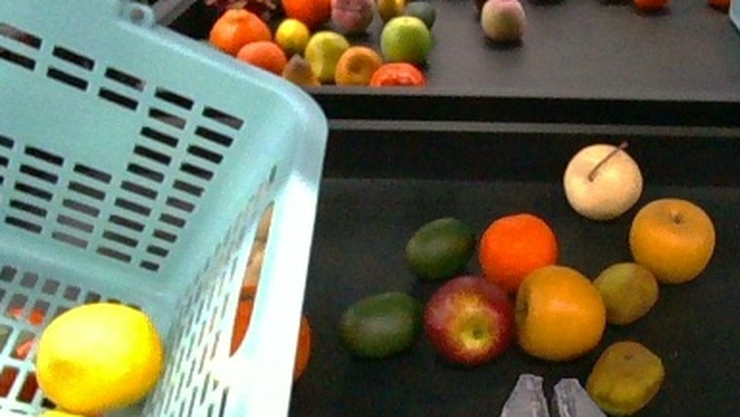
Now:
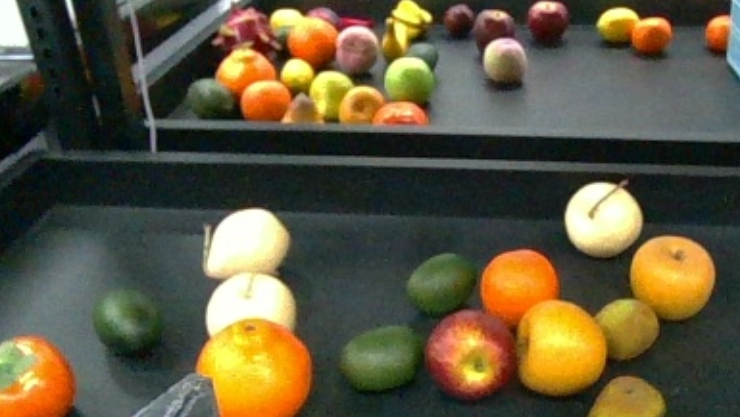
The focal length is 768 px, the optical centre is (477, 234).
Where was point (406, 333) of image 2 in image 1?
[404, 299]
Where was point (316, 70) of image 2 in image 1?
[311, 30]
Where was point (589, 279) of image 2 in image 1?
[587, 243]
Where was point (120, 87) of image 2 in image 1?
hidden
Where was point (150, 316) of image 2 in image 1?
hidden
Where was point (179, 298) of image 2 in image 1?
hidden
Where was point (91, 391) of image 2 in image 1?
hidden
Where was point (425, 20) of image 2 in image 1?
out of view
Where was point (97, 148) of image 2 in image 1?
hidden
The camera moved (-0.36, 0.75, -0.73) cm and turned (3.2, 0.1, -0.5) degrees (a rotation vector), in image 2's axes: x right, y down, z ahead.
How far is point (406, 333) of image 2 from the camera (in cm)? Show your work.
Same point in image 1: (404, 299)
Lens distortion: small
Without the rotation = (404, 299) rotated by (-3.2, -0.1, 0.5) degrees = (401, 342)
Disparity in y = 342 − 333 = 9 px, too small to triangulate
Estimated depth ≈ 73.0 cm
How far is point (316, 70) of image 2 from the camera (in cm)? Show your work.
Same point in image 1: (311, 30)
Lens distortion: small
Without the rotation = (311, 30) rotated by (-3.2, -0.1, 0.5) degrees = (313, 74)
Disparity in y = 74 − 70 = 4 px, too small to triangulate
Estimated depth ≈ 153.8 cm
